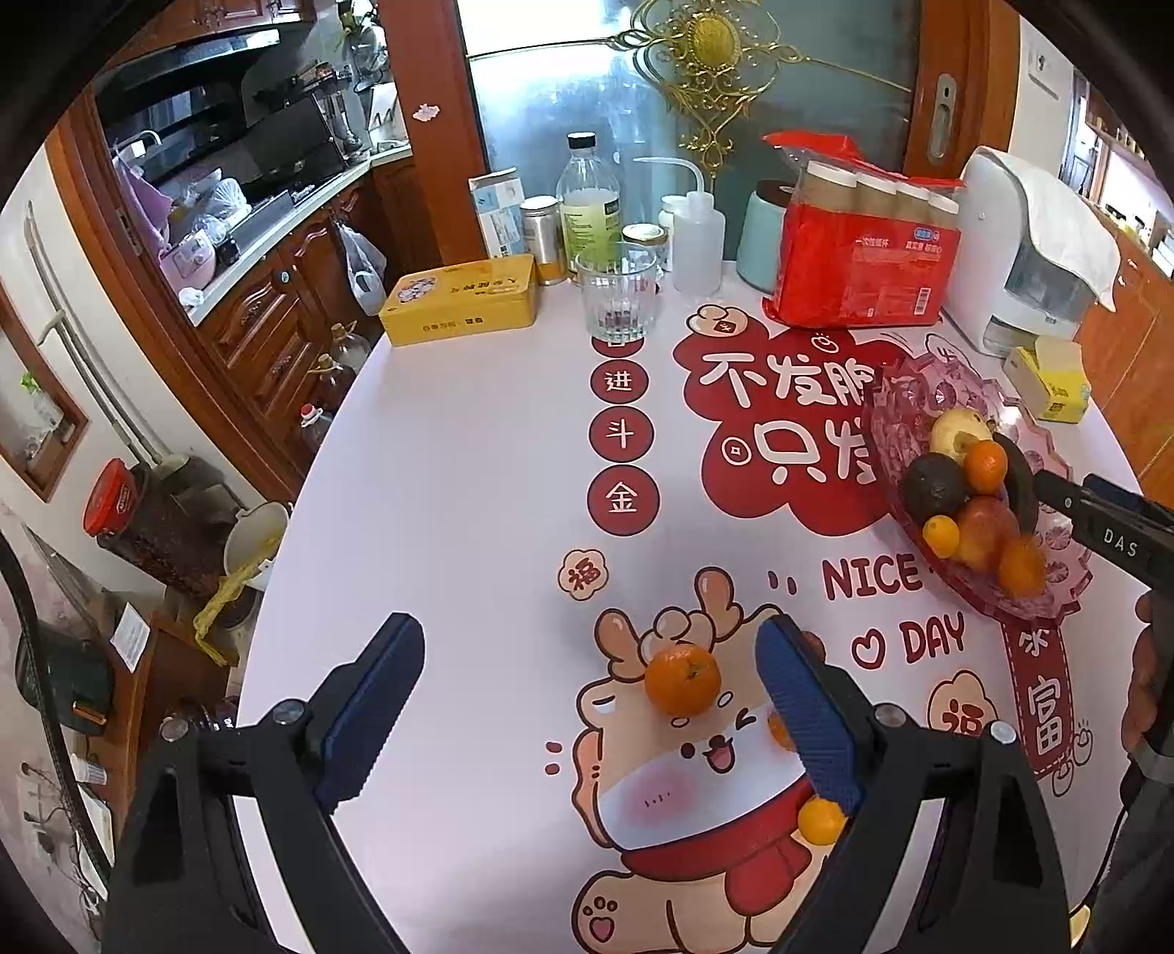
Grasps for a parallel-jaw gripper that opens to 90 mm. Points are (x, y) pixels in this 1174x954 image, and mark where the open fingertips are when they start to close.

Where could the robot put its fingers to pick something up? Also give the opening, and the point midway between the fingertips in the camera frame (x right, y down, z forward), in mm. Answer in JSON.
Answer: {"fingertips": [[575, 295], [661, 291]], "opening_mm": 88, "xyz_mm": [34, -207, 422]}

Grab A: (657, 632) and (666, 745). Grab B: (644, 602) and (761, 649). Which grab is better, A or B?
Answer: A

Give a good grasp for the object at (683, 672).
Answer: [[635, 658], [723, 713]]

